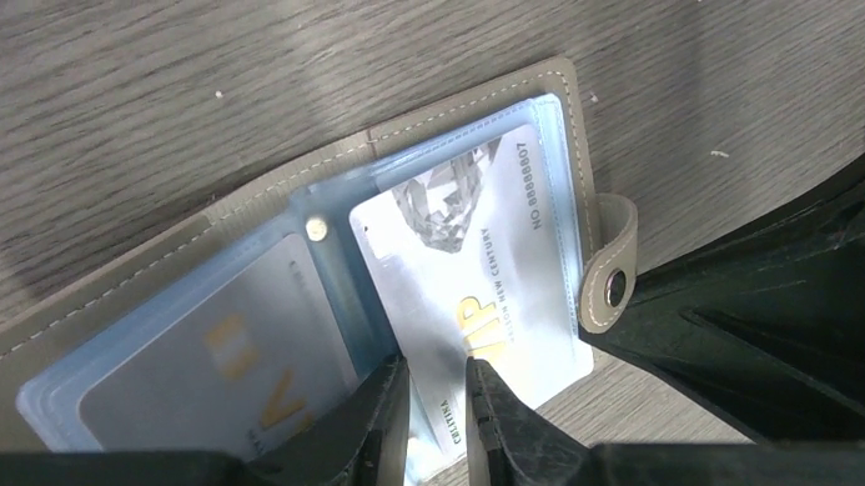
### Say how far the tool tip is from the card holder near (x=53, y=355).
About 3 in

